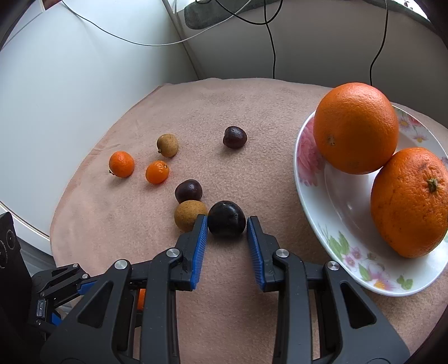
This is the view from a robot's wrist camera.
width of the dark plum seen at (x=227, y=219) (centimeters)	2.7
distance from the dark plum seen at (x=227, y=219) to the plate seen at (x=316, y=202) (centimeters)	6.0
